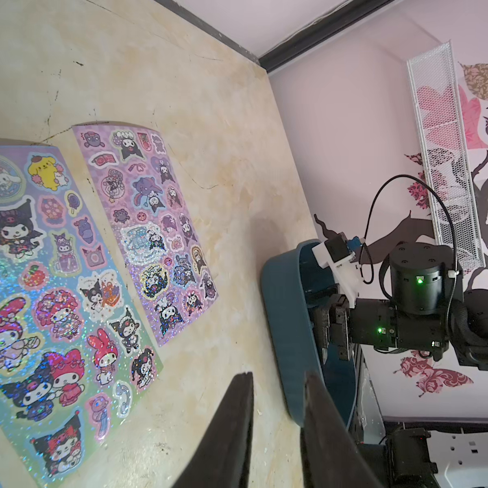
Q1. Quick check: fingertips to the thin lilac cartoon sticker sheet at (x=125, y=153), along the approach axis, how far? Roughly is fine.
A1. Approx. 17 cm

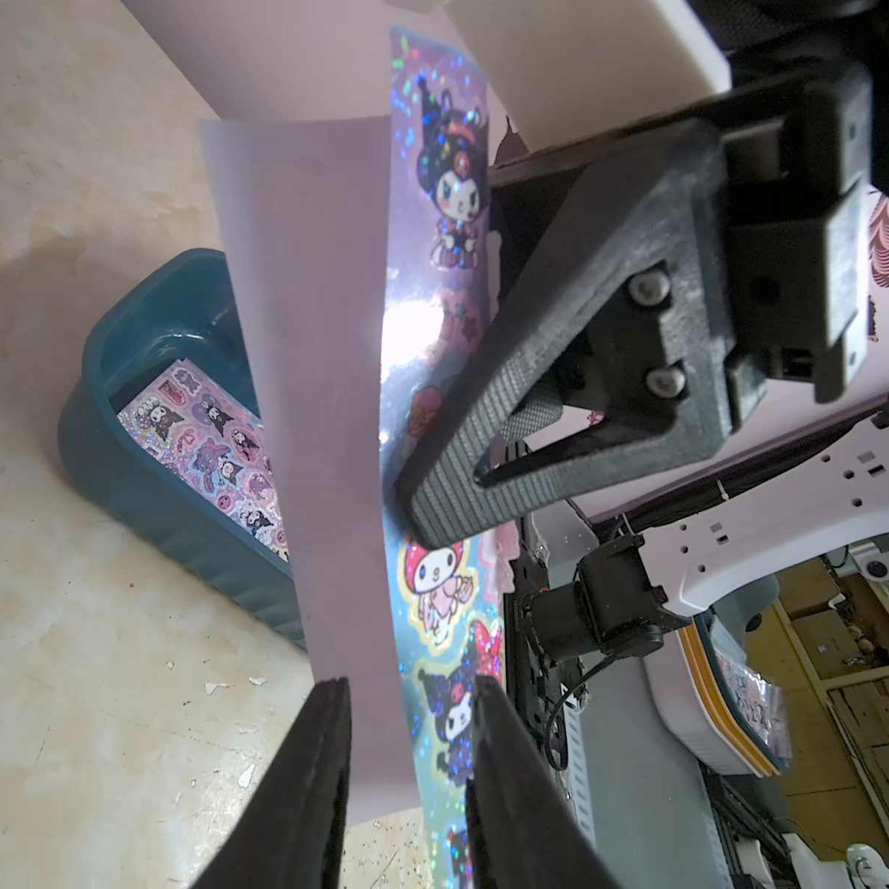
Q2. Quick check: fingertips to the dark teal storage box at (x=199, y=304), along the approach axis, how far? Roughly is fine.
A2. Approx. 25 cm

